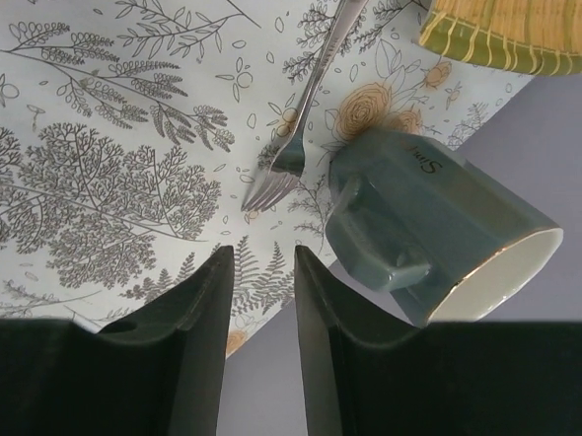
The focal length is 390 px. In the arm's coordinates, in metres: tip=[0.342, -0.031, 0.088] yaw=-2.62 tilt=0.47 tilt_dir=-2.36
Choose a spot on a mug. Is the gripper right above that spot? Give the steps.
Mug: pixel (422, 228)
Spot straight below the gripper: (198, 148)
Gap right in the picture ≈ 0.080 m
Gap up in the picture ≈ -0.018 m
Picture right, in the arm's axes = (cos(yaw), sin(yaw)) = (cos(-2.62), sin(-2.62)) = (-0.867, -0.498)
Picture up, in the arm's axes = (-sin(yaw), cos(yaw)) = (0.498, -0.867)
Move = gap right × picture right + gap up × picture up = 0.080 × (-0.867, -0.498) + (-0.018) × (0.498, -0.867) = (-0.078, -0.024) m
New position = tip + move = (0.342, -0.031) + (-0.078, -0.024) = (0.264, -0.055) m
Length of the move = √((-0.078)² + (-0.024)²) = 0.082 m
Lined up (within 0.02 m)? 0.082 ≥ 0.02, so no
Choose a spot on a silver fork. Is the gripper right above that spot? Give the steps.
Silver fork: pixel (289, 162)
Spot straight below the gripper: (198, 148)
Gap right in the picture ≈ 0.050 m
Gap up in the picture ≈ -0.022 m
Picture right, in the arm's axes = (cos(yaw), sin(yaw)) = (cos(-2.62), sin(-2.62)) = (-0.867, -0.498)
Picture up, in the arm's axes = (-sin(yaw), cos(yaw)) = (0.498, -0.867)
Move = gap right × picture right + gap up × picture up = 0.050 × (-0.867, -0.498) + (-0.022) × (0.498, -0.867) = (-0.054, -0.006) m
New position = tip + move = (0.342, -0.031) + (-0.054, -0.006) = (0.288, -0.037) m
Length of the move = √((-0.054)² + (-0.006)²) = 0.054 m
Lined up (within 0.02 m)? 0.054 ≥ 0.02, so no
